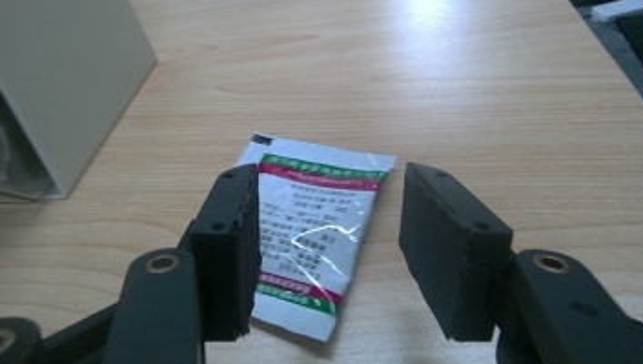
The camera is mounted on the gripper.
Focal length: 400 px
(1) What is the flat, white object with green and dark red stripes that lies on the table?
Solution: It is a small sealed packet with printed text on it.
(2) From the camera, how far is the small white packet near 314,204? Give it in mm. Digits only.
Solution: 160
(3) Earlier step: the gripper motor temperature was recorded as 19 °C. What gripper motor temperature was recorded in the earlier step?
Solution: The recorded gripper motor temperature was 19 °C.
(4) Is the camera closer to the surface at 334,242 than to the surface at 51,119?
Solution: Yes
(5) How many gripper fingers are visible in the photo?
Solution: Two gripper fingers.
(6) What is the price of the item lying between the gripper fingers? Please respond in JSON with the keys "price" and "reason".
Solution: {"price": null, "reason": "The price cannot be determined from the photo."}
